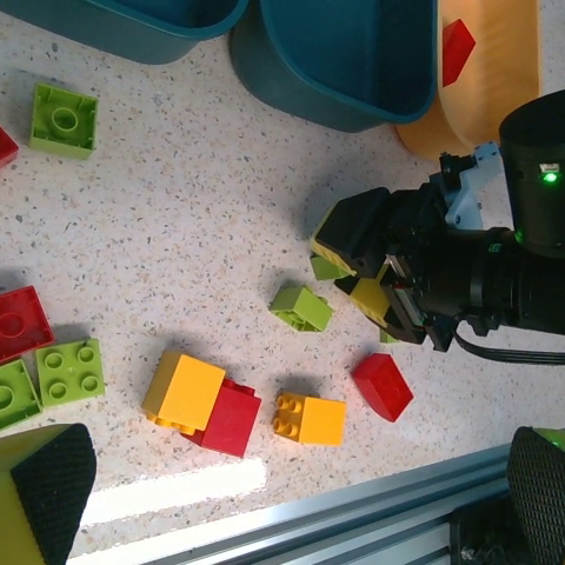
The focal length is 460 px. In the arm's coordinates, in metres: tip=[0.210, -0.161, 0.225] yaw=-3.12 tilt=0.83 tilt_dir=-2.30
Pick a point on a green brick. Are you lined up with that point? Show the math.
Green brick: pixel (71, 371)
Where the gripper would land, going straight down: (88, 371)
Error right in the image ≈ -0.009 m
Error up in the image ≈ 0.000 m
Image right, in the arm's axes = (cos(yaw), sin(yaw)) = (cos(-3.12), sin(-3.12)) = (-1.000, -0.022)
Image up, in the arm's axes = (-sin(yaw), cos(yaw)) = (0.022, -1.000)
Move = error right * image right + error up * image up = -0.009 * (-1.000, -0.022) + 0.000 * (0.022, -1.000) = (0.009, 0.000) m
New position = tip + move = (0.210, -0.161) + (0.009, 0.000) = (0.219, -0.161) m
Length of the move = sqrt(0.009^2 + 0.000^2) = 0.009 m
Lined up (within 0.02 m)? 0.009 < 0.02, so yes
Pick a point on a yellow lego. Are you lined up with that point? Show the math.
Yellow lego: pixel (183, 391)
Where the gripper would land, going straight down: (88, 371)
Error right in the image ≈ 0.050 m
Error up in the image ≈ -0.013 m
Image right, in the arm's axes = (cos(yaw), sin(yaw)) = (cos(-3.12), sin(-3.12)) = (-1.000, -0.022)
Image up, in the arm's axes = (-sin(yaw), cos(yaw)) = (0.022, -1.000)
Move = error right * image right + error up * image up = 0.050 * (-1.000, -0.022) + (-0.013) * (0.022, -1.000) = (-0.050, 0.012) m
New position = tip + move = (0.210, -0.161) + (-0.050, 0.012) = (0.160, -0.149) m
Length of the move = sqrt((-0.050)^2 + 0.012^2) = 0.051 m
Lined up (within 0.02 m)? 0.051 >= 0.02, so no
